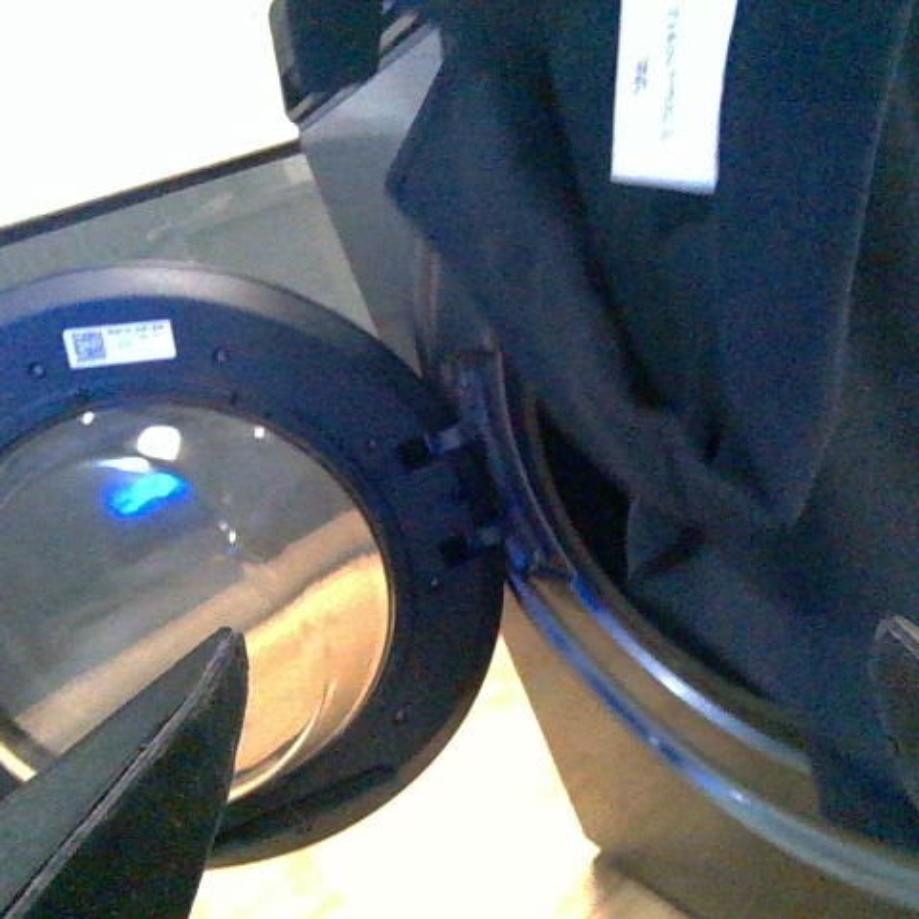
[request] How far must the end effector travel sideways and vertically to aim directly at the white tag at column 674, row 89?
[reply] Right by 3.5 centimetres, up by 5.9 centimetres
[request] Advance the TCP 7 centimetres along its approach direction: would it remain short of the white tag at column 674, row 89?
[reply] Yes
